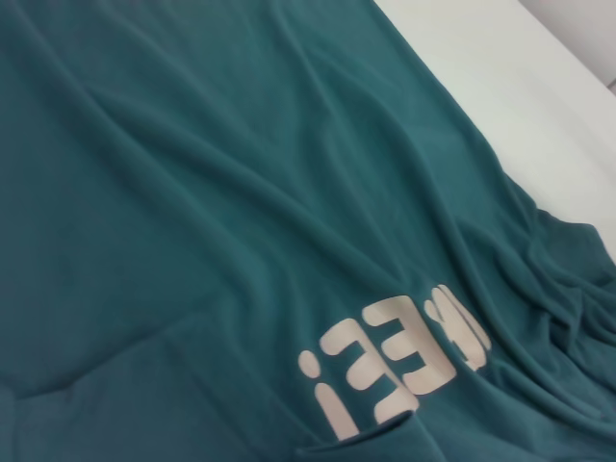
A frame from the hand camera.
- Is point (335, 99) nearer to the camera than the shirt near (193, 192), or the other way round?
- The shirt near (193, 192).
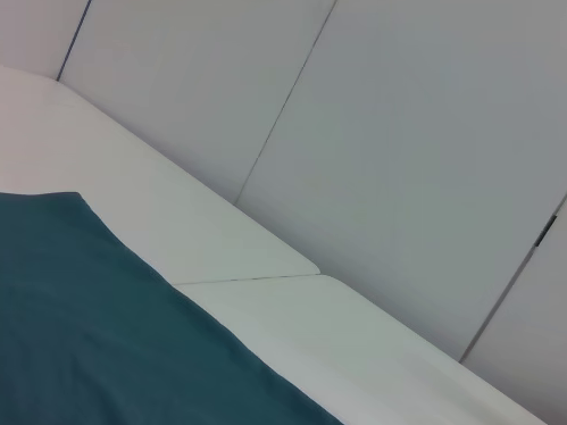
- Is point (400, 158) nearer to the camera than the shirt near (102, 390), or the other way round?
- The shirt near (102, 390).
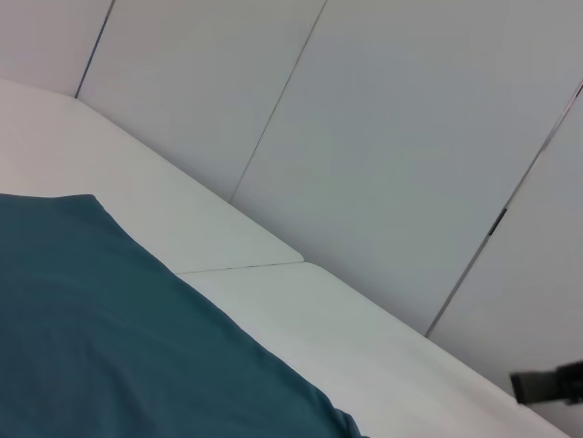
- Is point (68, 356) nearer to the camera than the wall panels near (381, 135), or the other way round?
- Point (68, 356).
